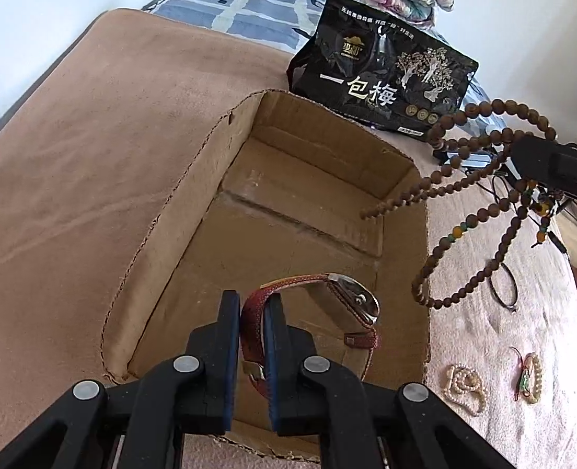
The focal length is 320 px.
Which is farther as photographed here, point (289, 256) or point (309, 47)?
point (309, 47)

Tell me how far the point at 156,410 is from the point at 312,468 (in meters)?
0.18

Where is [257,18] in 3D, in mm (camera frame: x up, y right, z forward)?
(424, -48, 529)

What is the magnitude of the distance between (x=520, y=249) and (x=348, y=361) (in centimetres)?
38.9

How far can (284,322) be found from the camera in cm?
10.1

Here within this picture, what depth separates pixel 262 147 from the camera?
30.3 cm

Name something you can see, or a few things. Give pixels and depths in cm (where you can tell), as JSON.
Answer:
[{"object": "wristwatch", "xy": [344, 300]}, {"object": "beads", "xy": [457, 172]}, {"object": "open cardboard box", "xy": [170, 224], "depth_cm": 17.9}, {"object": "pearl bracelet", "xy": [463, 387]}, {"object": "beaded bracelet", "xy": [529, 376]}]

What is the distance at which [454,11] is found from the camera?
3.776 ft

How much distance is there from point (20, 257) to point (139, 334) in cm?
10.8

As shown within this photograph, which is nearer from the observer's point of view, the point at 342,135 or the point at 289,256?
the point at 289,256

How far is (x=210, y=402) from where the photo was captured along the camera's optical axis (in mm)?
70

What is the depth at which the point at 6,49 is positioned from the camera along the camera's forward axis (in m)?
0.18

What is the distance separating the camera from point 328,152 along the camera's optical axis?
12.03 inches

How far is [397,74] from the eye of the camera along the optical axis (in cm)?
35.2

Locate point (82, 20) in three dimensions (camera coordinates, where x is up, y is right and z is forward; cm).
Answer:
(28.5, -26.5, 29.2)

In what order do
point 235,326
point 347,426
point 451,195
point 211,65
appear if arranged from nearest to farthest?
point 347,426 < point 235,326 < point 211,65 < point 451,195

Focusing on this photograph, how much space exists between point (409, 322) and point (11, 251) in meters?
0.29

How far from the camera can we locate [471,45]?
1.28 meters
